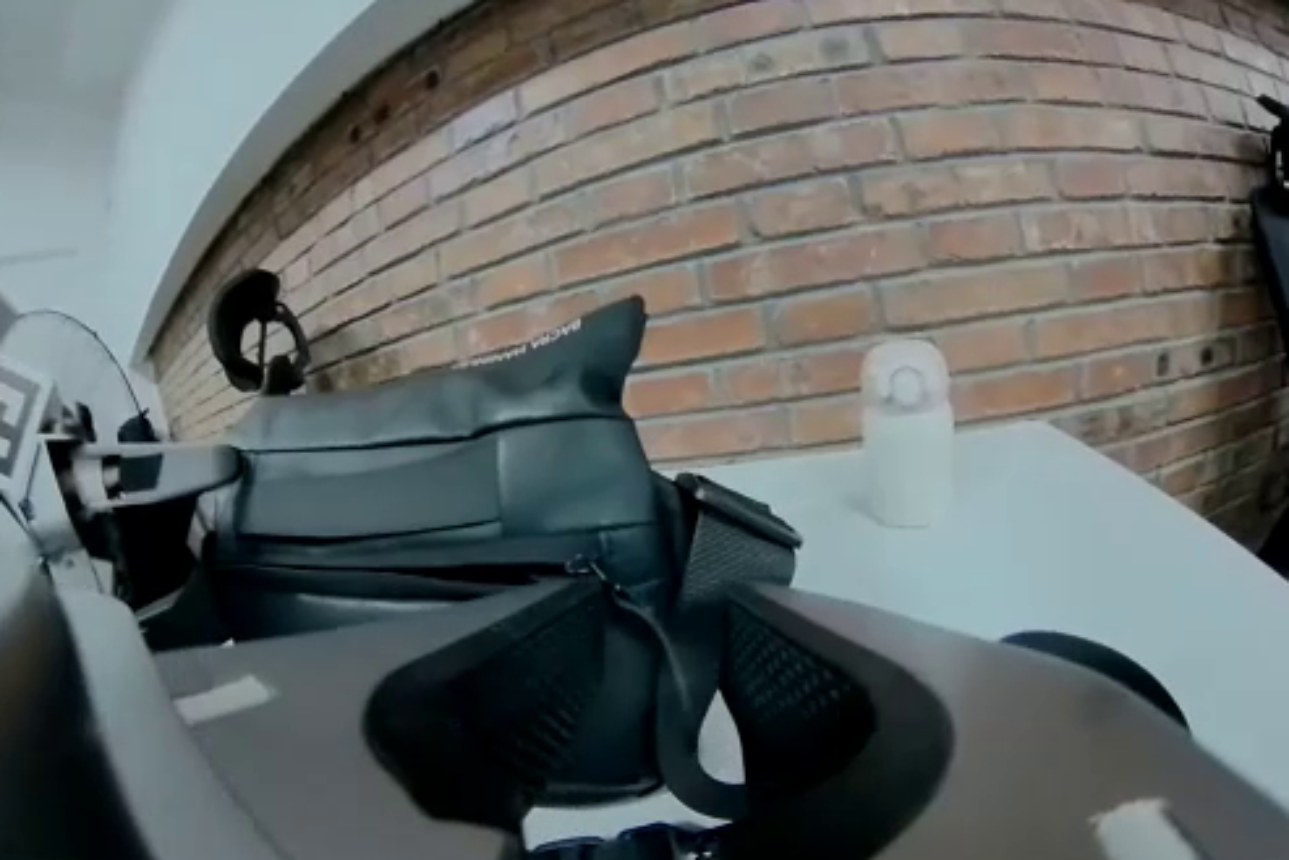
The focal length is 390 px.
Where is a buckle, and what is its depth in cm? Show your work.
Location: (733, 505)
Endpoints: (677, 478), (801, 540)
Apparent size = √((801 − 677)² + (540 − 478)²) = 139 px
Physical size ≈ 4.7 cm
Depth = focal length × physical size ÷ apparent size = 390 × 4.7 ÷ 139 = 13.2 cm
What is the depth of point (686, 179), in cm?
40.4
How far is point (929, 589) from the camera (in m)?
0.203
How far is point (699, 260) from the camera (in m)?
0.423
